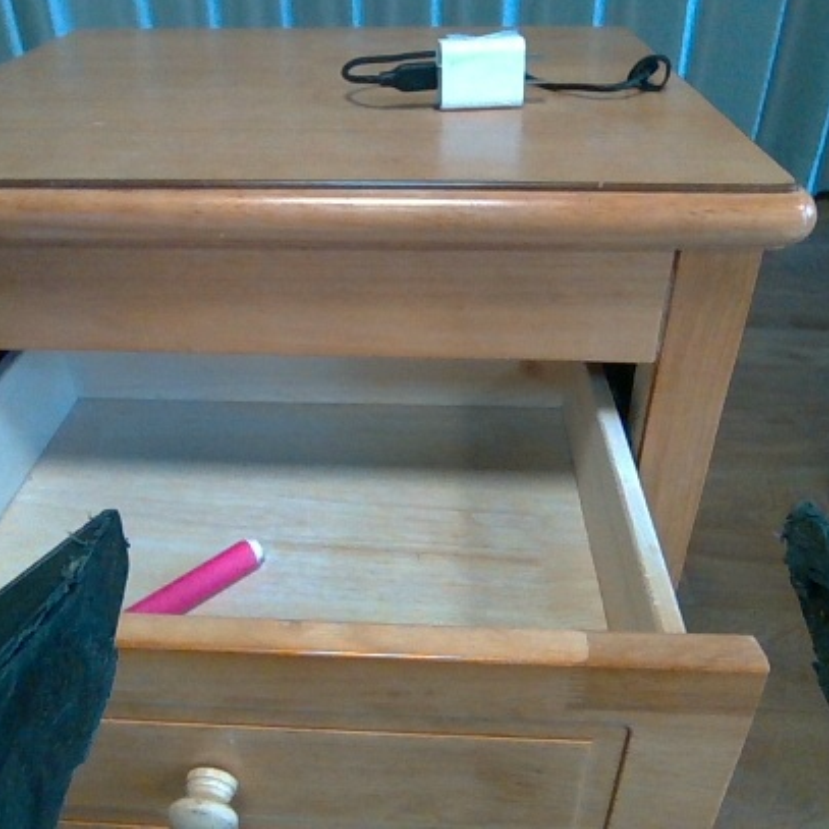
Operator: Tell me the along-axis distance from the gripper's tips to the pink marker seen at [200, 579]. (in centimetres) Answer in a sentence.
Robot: The forward distance from the fingertips along the approach axis to the pink marker seen at [200, 579] is 22.1 centimetres.
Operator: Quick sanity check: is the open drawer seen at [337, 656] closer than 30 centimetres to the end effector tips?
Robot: yes
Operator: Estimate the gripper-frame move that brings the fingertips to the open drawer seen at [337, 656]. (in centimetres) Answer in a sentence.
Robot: The gripper should go 2.1 centimetres left, 13.5 centimetres down and 9.1 centimetres forward.
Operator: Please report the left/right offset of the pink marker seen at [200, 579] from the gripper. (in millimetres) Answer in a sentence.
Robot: Measured sideways from the fingers, the position of the pink marker seen at [200, 579] is 99 millimetres left.
